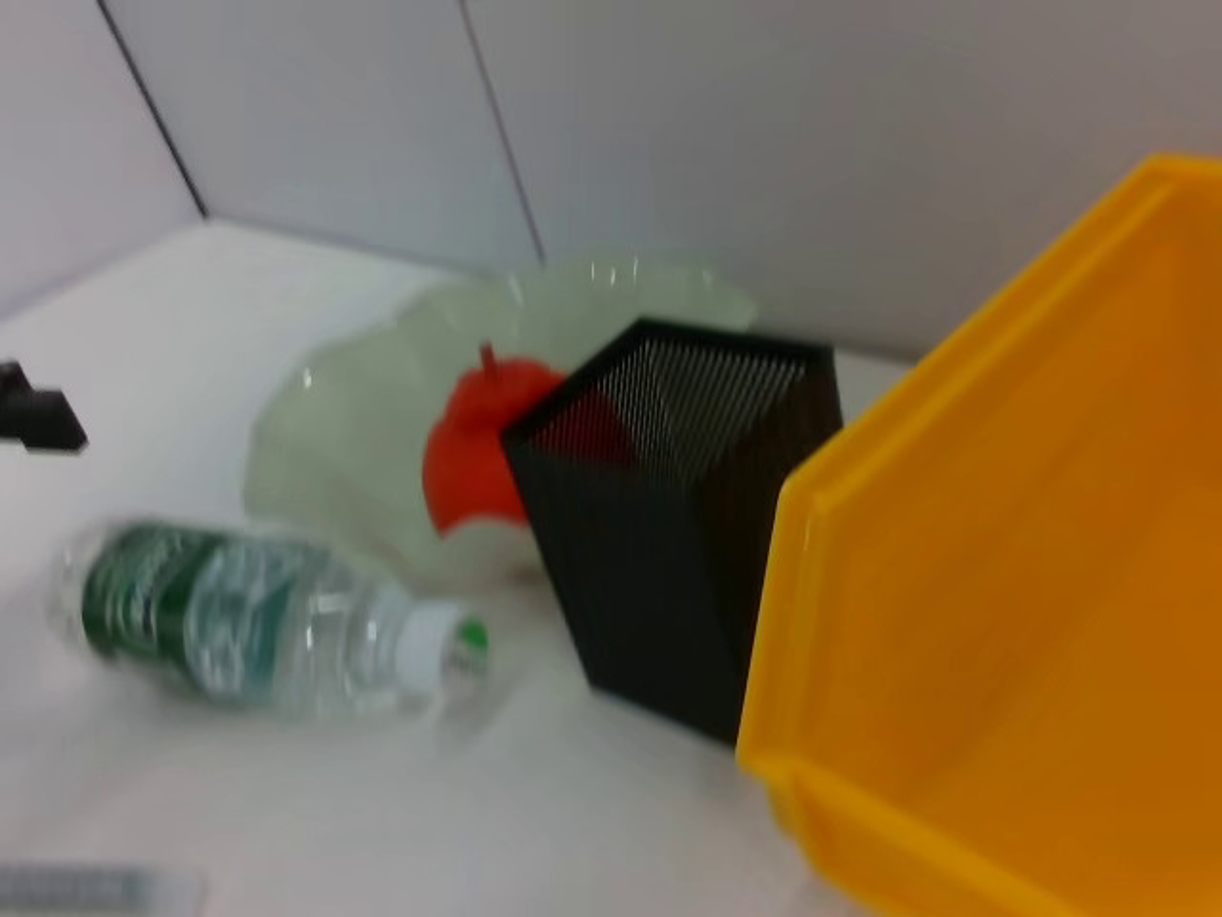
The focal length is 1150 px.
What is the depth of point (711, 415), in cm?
37.3
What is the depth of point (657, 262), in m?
0.542
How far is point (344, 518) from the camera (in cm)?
45.4
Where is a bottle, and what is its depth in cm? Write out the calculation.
Pixel: (249, 623)
Endpoints: (251, 706), (288, 538)
Span in pixels = sqrt((288 - 251)**2 + (706 - 538)**2) = 172 px
True span ~ 6.0 cm
Distance from the camera = focal length * true span / span in pixels = 1150 * 6.0 / 172 = 40.1 cm
